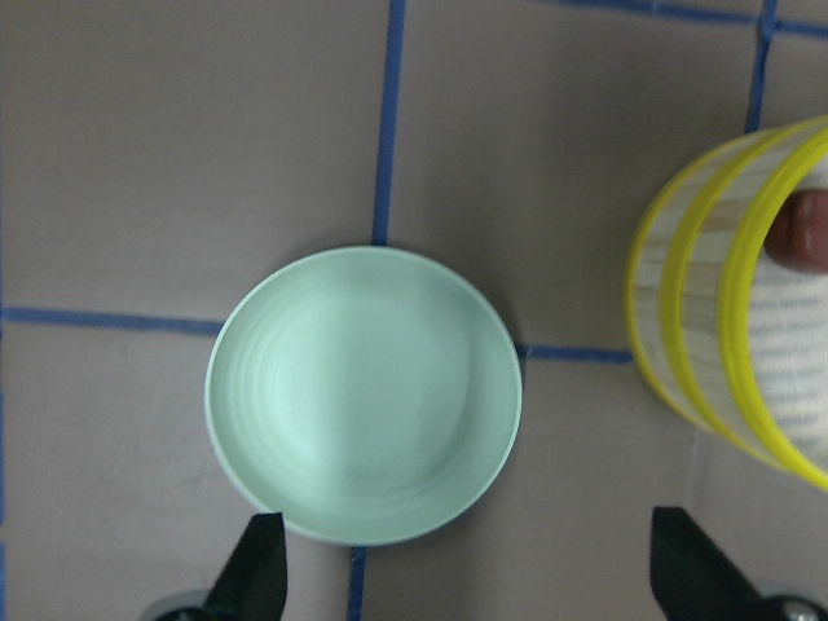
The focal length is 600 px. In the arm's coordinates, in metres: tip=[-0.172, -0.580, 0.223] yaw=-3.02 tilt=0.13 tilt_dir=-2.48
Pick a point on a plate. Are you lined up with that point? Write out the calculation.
Plate: at (364, 387)
Where the gripper would land: (398, 381)
Offset right in the image ≈ -0.024 m
Offset up in the image ≈ -0.003 m
Image right, in the arm's axes = (cos(yaw), sin(yaw)) = (cos(-3.02), sin(-3.02)) = (-0.993, -0.121)
Image up, in the arm's axes = (-sin(yaw), cos(yaw)) = (0.121, -0.993)
Move = offset right × image right + offset up × image up = -0.024 × (-0.993, -0.121) + (-0.003) × (0.121, -0.993) = (0.023, 0.006) m
New position = tip + move = (-0.172, -0.580) + (0.023, 0.006) = (-0.149, -0.574) m
Distance to move = √(0.023² + 0.006²) = 0.024 m
Lined up (within 0.02 m)? 0.024 ≥ 0.02, so no
